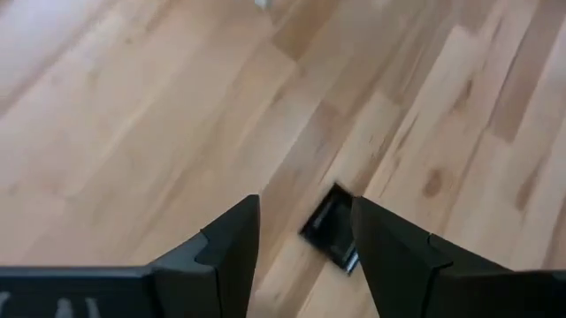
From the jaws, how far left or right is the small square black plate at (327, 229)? It's 3.0 centimeters right.
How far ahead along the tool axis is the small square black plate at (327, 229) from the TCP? Approx. 13.5 centimeters.
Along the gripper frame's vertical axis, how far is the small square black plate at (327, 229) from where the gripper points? 9.6 centimeters down relative to the gripper axis.
